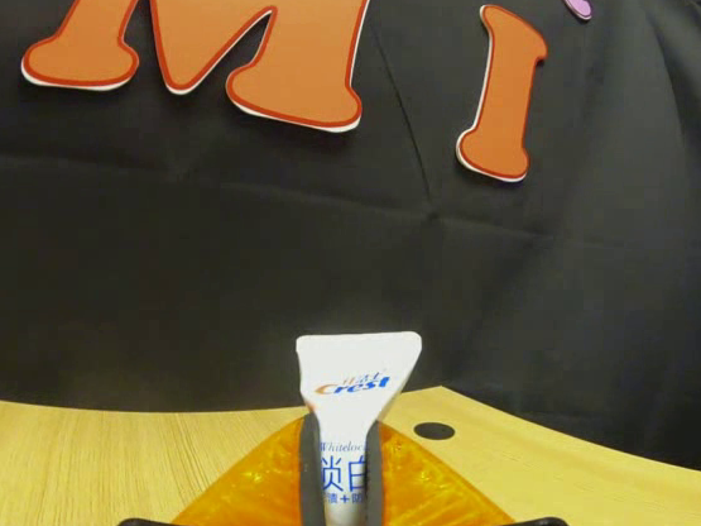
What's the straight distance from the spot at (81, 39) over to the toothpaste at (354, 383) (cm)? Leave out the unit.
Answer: 40.8
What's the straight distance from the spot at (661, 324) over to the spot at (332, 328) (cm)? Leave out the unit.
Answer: 56.2
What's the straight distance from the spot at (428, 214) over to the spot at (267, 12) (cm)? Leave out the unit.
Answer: 35.9
